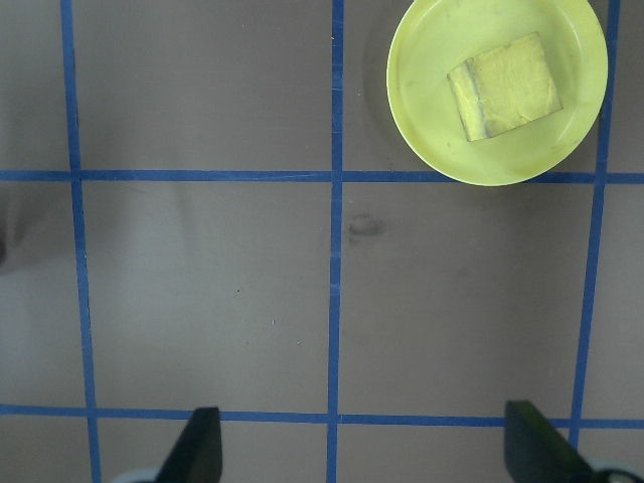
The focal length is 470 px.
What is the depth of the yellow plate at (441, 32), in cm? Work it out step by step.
Actual size ≈ 18.2 cm
Opposite edges: (387, 93), (604, 93)
Size in pixels = 604 - 387 = 217 px
Distance from the camera = focal length * actual size / size in pixels = 470 * 18.2 / 217 = 39.4 cm
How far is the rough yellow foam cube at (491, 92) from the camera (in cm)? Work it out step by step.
Actual size ≈ 7.4 cm
Opposite edges: (458, 106), (548, 70)
Size in pixels = sqrt((548 - 458)^2 + (106 - 70)^2) = 97 px
Distance from the camera = focal length * actual size / size in pixels = 470 * 7.4 / 97 = 35.9 cm
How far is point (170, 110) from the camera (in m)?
0.418
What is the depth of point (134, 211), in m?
0.434
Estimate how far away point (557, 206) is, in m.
0.421
